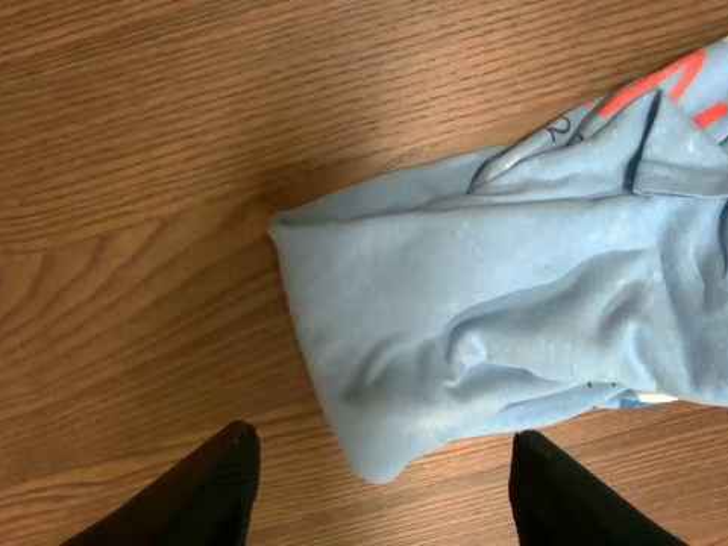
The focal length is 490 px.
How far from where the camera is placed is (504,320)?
0.24m

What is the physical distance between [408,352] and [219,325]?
104mm

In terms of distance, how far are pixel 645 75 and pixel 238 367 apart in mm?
262

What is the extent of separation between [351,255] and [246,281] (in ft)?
0.20

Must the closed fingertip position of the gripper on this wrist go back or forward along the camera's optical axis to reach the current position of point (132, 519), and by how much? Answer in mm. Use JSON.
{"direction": "back", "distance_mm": 35}

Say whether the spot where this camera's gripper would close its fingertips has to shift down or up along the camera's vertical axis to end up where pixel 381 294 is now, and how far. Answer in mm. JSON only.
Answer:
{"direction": "up", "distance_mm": 23}

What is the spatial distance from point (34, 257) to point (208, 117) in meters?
0.12

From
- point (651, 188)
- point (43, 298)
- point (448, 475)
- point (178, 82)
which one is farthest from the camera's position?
point (448, 475)

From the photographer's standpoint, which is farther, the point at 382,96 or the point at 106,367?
the point at 106,367

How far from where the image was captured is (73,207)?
0.839 feet

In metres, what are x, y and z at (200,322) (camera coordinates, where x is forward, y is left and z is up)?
(0.270, 0.087, -0.027)

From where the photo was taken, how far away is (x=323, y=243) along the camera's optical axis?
244 millimetres

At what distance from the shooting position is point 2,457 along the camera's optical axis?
289 millimetres

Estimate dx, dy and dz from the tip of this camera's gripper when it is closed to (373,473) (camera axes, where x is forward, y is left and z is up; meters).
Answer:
(0.164, -0.002, -0.072)

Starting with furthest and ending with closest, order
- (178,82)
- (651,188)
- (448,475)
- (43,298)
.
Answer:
1. (448,475)
2. (43,298)
3. (178,82)
4. (651,188)

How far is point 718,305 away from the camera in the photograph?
0.21m

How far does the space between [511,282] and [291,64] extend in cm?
15.0

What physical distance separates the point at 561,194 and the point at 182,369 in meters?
0.22

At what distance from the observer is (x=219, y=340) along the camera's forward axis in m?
0.27

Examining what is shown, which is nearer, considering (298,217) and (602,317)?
(602,317)

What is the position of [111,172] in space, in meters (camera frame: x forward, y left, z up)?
(0.252, 0.126, 0.051)

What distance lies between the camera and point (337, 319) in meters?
0.25

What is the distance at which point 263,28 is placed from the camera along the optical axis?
0.24 m

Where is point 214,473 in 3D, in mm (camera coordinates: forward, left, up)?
(73, 22, -30)

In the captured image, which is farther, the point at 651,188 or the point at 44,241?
the point at 44,241

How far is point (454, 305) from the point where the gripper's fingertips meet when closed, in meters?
0.15

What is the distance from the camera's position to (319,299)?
9.75 inches
